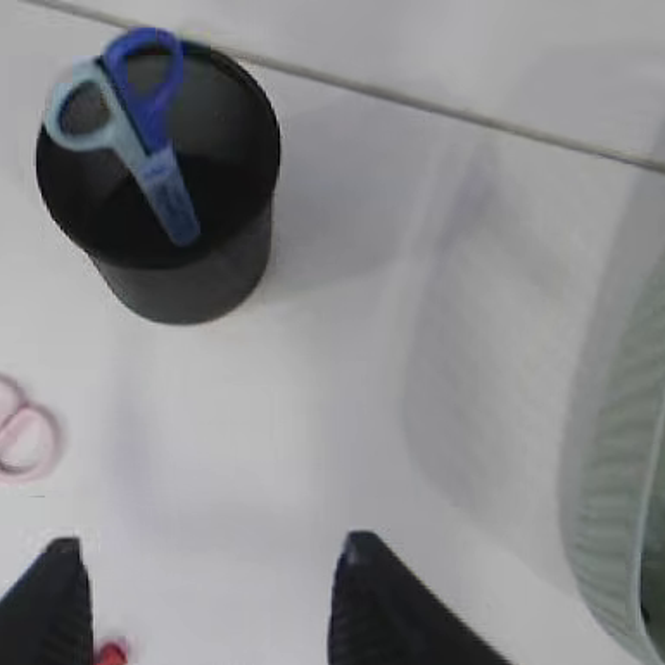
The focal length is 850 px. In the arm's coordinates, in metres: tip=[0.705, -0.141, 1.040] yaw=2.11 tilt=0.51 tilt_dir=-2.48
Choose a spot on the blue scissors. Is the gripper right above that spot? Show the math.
Blue scissors: at (135, 130)
Spot straight below the gripper: (233, 486)
Gap right in the picture: about -0.032 m
Gap up in the picture: about 0.129 m
Picture right, in the arm's axes = (cos(yaw), sin(yaw)) = (cos(2.11), sin(2.11)) = (-0.513, 0.858)
Picture up, in the arm's axes = (-sin(yaw), cos(yaw)) = (-0.858, -0.513)
Move = gap right * picture right + gap up * picture up = -0.032 * (-0.513, 0.858) + 0.129 * (-0.858, -0.513) = (-0.094, -0.094) m
New position = tip + move = (0.705, -0.141) + (-0.094, -0.094) = (0.611, -0.235) m
Length of the move = sqrt((-0.094)^2 + (-0.094)^2) = 0.133 m
Lined up (within 0.02 m)? 0.133 >= 0.02, so no
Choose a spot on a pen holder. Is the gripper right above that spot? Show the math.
Pen holder: at (223, 130)
Spot straight below the gripper: (233, 486)
Gap right in the picture: about -0.002 m
Gap up in the picture: about 0.140 m
Picture right, in the arm's axes = (cos(yaw), sin(yaw)) = (cos(2.11), sin(2.11)) = (-0.513, 0.858)
Picture up, in the arm's axes = (-sin(yaw), cos(yaw)) = (-0.858, -0.513)
Move = gap right * picture right + gap up * picture up = -0.002 * (-0.513, 0.858) + 0.140 * (-0.858, -0.513) = (-0.119, -0.074) m
New position = tip + move = (0.705, -0.141) + (-0.119, -0.074) = (0.586, -0.215) m
Length of the move = sqrt((-0.119)^2 + (-0.074)^2) = 0.140 m
Lined up (within 0.02 m)? 0.140 >= 0.02, so no
